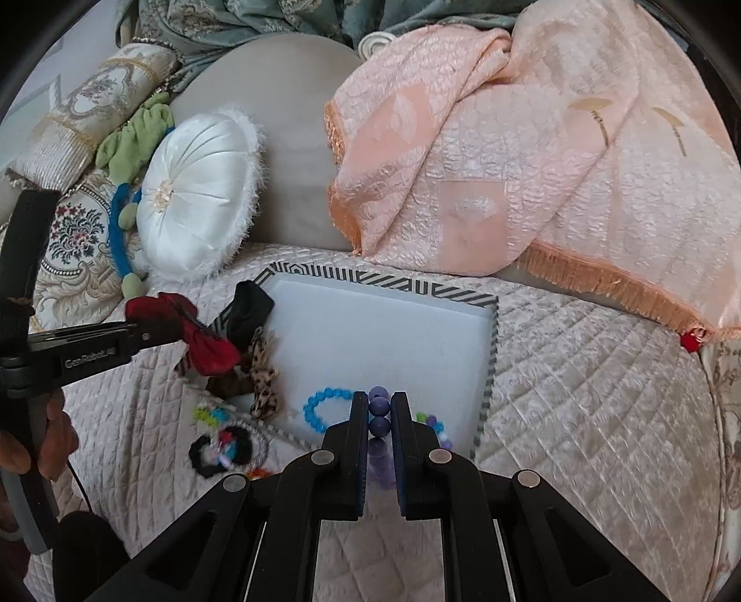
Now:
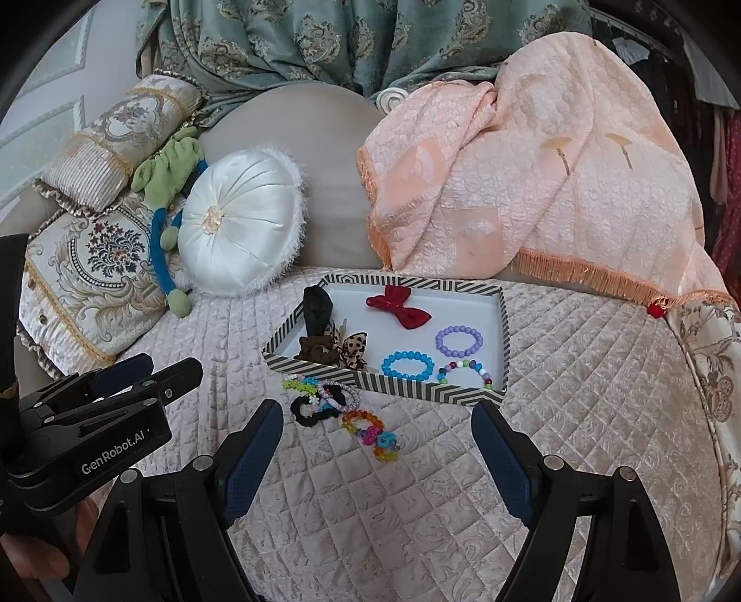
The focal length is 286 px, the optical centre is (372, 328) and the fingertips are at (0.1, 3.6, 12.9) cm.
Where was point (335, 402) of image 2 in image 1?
[225, 458]
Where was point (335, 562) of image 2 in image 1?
out of view
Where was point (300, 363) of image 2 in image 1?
[205, 393]
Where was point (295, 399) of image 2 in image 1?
[199, 437]
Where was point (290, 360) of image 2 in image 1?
[196, 386]
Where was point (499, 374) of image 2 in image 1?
[468, 441]
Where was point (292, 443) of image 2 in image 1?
[188, 494]
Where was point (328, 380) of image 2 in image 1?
[236, 419]
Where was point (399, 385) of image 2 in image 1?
[317, 442]
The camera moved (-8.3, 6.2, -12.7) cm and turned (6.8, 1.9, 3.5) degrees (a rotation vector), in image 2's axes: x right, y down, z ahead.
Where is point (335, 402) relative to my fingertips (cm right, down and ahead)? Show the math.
Same point in image 1: (225, 458)
Lens distortion: too large to triangulate
Estimated depth ≈ 31.5 cm
Right of the camera ≈ -4.3 cm
Down from the camera ≈ 8.4 cm
Offset = (right, down, depth) − fingertips = (-4.3, 8.4, 31.5) − (0.1, 3.6, 12.9) = (-4.4, 4.8, 18.6) cm
Is that point where the fingertips would close? no
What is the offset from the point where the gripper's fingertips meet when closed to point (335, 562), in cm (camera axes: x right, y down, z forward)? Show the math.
Same point in image 1: out of view, so can't triangulate
Estimated depth ≈ 19.4 cm
Right of the camera ≈ -3.4 cm
Down from the camera ≈ 21.3 cm
Offset = (right, down, depth) − fingertips = (-3.4, 21.3, 19.4) − (0.1, 3.6, 12.9) = (-3.5, 17.7, 6.5) cm
Is that point where the fingertips would close? no
